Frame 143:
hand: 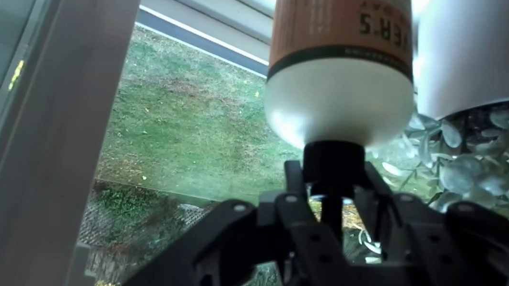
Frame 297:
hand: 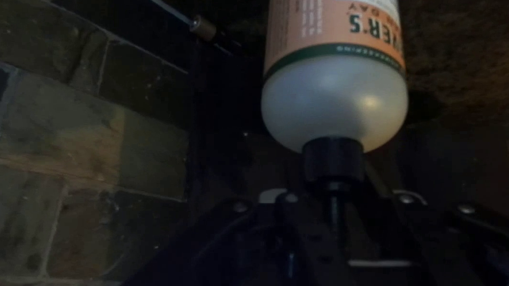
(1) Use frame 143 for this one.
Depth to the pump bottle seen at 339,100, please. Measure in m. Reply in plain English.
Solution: Depth: 0.143 meters.
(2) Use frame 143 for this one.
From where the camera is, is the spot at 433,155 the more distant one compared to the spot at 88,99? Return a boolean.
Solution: true
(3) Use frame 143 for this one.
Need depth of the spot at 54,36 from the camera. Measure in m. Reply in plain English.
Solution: The camera is 0.149 meters from the spot at 54,36.
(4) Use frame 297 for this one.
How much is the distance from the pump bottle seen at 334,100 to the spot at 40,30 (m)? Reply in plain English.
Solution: Close to 0.160 meters.
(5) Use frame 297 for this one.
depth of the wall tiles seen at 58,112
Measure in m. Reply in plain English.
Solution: About 0.183 meters from the camera.
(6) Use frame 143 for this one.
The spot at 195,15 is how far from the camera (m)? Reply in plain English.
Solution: Roughly 0.241 meters.
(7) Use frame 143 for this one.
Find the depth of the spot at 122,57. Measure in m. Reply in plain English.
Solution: Looks like 0.165 meters.
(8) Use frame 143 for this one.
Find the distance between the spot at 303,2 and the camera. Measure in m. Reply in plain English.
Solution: It's roughly 0.153 meters from the lens.
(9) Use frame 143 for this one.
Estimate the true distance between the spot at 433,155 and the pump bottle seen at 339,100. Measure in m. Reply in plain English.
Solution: My estimate is 0.098 meters.
